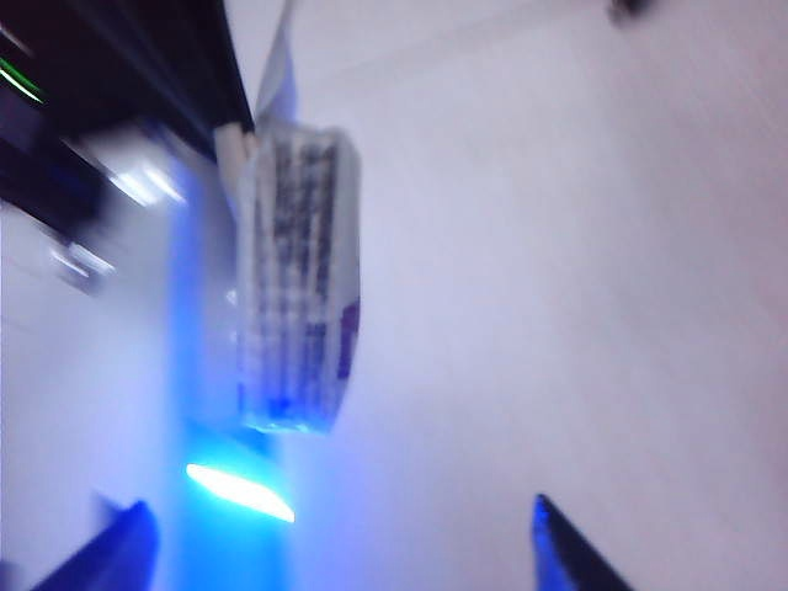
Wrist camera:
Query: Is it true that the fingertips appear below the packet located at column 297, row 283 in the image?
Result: Yes.
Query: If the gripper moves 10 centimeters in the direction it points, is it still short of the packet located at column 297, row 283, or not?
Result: No.
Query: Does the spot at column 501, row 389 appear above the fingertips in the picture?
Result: Yes.
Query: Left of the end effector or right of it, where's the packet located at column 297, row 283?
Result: left
